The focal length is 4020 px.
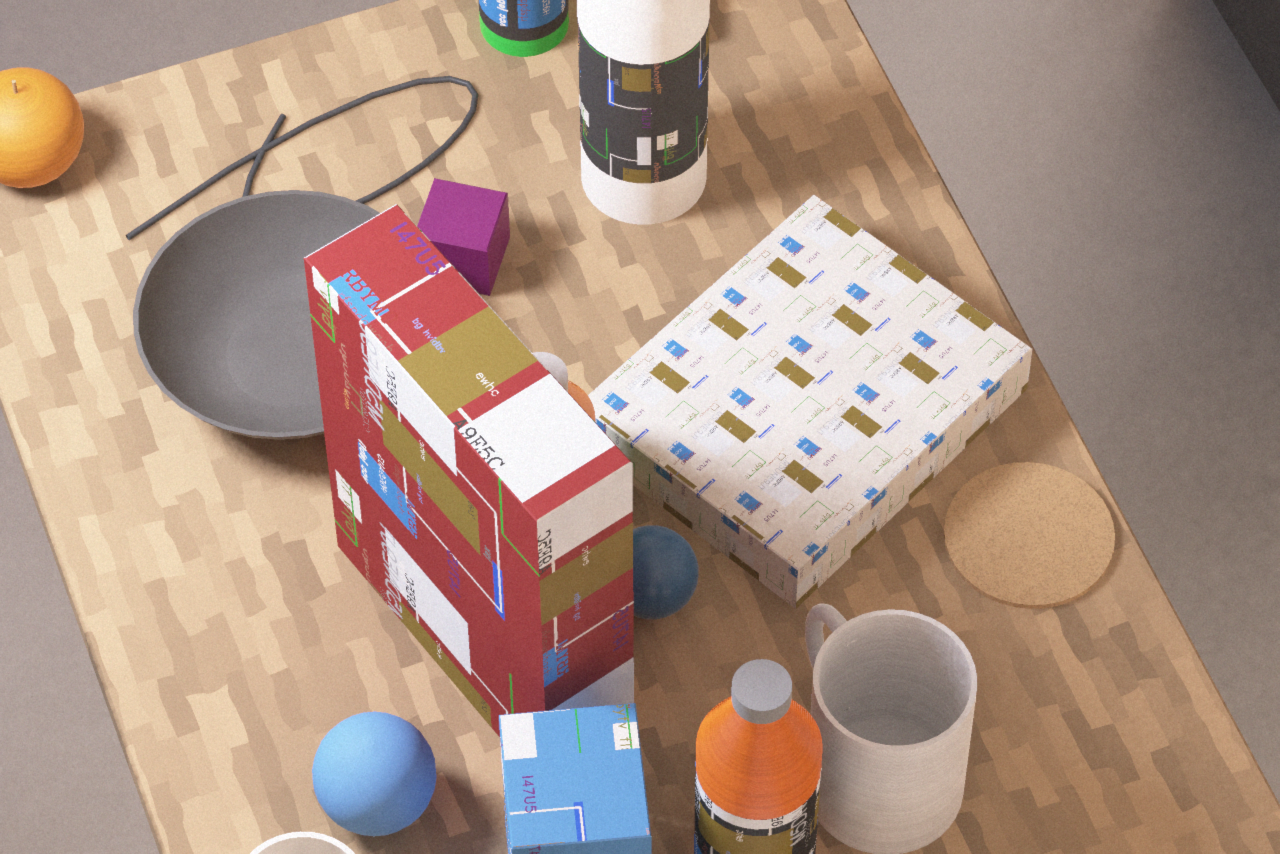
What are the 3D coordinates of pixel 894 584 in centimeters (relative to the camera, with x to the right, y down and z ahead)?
(14.4, 8.9, 227.1)

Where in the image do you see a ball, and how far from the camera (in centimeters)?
[374,773], 213.1 centimeters

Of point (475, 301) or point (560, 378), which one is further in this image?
point (560, 378)

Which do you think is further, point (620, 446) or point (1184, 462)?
point (1184, 462)

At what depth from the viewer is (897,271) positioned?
7.691 feet

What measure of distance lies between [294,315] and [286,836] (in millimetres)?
403

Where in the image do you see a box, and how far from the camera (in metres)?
(808, 398), 2.293 metres

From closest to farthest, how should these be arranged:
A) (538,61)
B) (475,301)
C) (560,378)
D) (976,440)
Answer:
(475,301) < (560,378) < (976,440) < (538,61)

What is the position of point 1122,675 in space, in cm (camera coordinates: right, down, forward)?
(26.8, 13.8, 223.7)

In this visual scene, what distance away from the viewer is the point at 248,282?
238.1cm

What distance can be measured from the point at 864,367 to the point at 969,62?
143.8 centimetres

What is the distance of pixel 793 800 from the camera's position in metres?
2.045

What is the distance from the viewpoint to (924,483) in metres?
2.305

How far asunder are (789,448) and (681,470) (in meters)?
0.063

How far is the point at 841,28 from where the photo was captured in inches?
98.56

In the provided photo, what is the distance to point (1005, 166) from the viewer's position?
11.916 feet

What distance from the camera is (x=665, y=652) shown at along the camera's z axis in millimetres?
2246

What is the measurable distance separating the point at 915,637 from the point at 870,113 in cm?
44.3

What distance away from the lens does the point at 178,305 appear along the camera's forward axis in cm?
235.6
